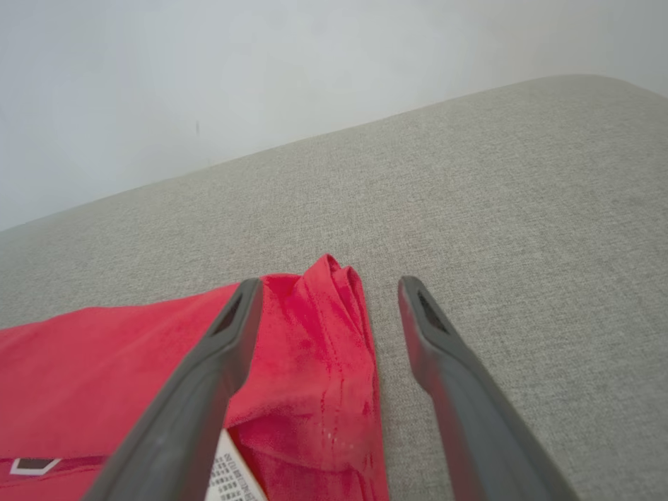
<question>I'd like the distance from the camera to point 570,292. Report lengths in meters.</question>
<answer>0.149 meters</answer>
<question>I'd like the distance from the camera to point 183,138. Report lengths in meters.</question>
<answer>0.549 meters</answer>
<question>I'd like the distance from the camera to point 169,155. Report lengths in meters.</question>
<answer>0.564 meters</answer>
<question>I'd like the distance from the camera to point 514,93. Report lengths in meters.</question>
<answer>0.341 meters</answer>
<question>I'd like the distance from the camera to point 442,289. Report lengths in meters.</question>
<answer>0.166 meters</answer>
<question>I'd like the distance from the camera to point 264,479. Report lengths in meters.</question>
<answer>0.121 meters</answer>
